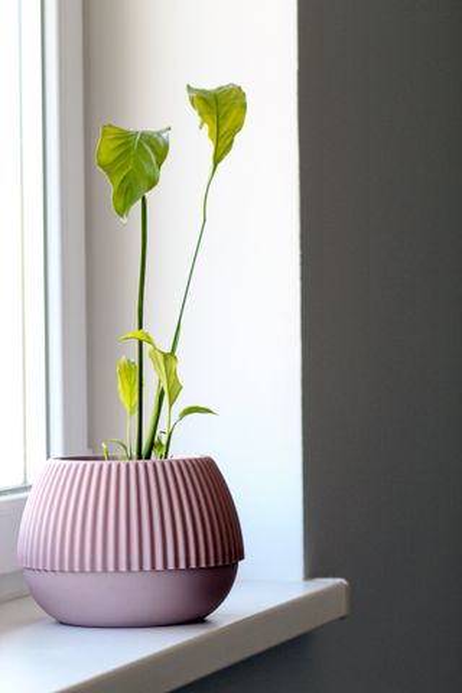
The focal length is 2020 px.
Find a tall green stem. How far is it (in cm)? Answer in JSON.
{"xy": [178, 327], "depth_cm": 166.6}
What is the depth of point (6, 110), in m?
1.84
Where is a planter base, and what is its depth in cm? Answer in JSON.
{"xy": [130, 595], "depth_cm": 159.9}
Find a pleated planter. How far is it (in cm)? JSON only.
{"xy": [130, 542], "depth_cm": 159.4}
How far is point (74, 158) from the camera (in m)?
1.92
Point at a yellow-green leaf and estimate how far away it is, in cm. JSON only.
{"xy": [132, 162], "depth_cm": 158.3}
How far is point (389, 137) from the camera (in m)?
2.14
